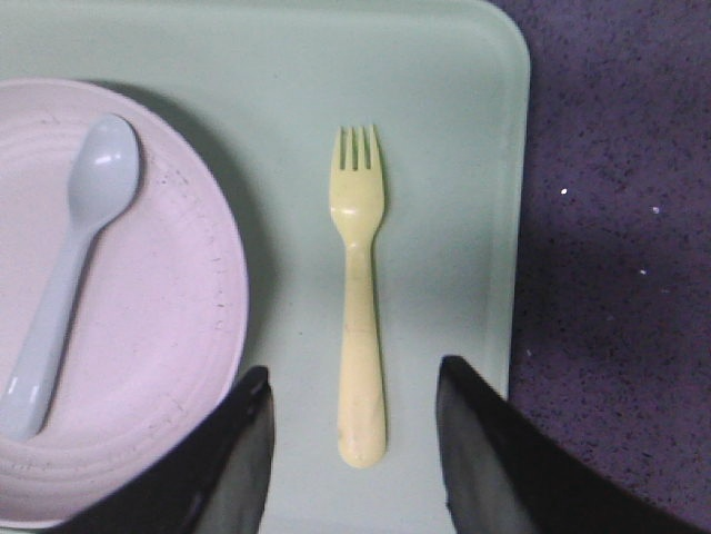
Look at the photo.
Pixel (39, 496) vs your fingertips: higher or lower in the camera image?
Lower
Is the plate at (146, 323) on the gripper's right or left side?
Left
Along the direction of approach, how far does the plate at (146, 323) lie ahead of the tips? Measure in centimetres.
Approx. 13.5 centimeters
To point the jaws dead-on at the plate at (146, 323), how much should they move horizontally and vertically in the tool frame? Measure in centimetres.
10.2 centimeters to the left; 5.1 centimeters down
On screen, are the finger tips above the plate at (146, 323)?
No
